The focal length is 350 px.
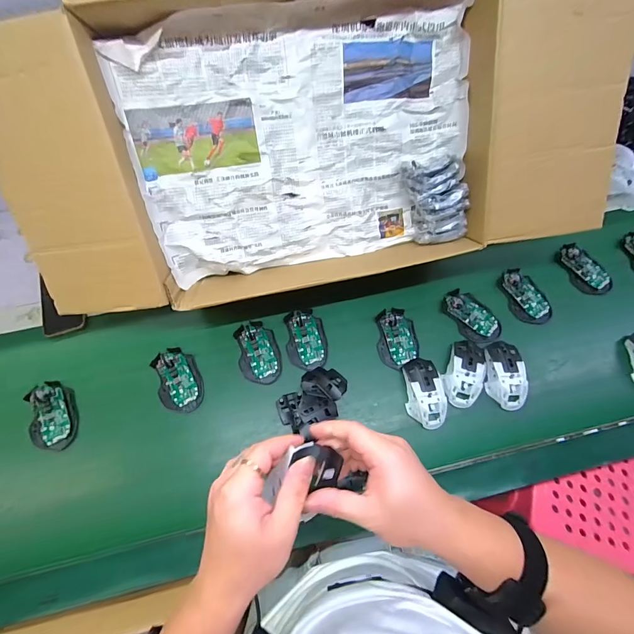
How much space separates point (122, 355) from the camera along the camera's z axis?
2.091 feet

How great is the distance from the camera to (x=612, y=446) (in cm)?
61.5

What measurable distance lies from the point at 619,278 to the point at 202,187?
788 millimetres

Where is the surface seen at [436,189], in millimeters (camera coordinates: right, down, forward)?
(186, -198, 546)

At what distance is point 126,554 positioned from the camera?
0.557 metres

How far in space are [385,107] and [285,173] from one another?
0.181 meters

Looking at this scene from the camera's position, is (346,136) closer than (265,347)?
Yes

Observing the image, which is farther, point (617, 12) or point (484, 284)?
point (484, 284)

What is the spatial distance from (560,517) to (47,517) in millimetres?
998

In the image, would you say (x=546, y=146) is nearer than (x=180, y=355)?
Yes

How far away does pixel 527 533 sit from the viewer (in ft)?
1.009

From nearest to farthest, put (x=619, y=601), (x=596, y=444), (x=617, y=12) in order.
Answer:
(x=619, y=601)
(x=617, y=12)
(x=596, y=444)

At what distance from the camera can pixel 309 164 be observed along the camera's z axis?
55.7 cm

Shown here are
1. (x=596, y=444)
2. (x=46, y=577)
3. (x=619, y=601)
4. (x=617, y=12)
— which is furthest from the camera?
(x=596, y=444)

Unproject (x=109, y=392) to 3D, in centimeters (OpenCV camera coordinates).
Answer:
(-36.3, 13.2, 61.5)

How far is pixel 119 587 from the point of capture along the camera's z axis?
1.785 ft

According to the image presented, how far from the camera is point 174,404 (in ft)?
1.970

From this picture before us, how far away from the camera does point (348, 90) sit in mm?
521

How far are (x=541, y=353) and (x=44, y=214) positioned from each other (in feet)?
2.703

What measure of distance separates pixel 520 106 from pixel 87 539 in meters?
0.897

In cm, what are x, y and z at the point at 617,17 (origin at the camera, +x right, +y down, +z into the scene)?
(36.7, -36.6, 42.8)

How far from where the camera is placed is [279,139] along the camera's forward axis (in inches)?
20.96

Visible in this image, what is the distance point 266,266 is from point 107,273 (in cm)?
24.3
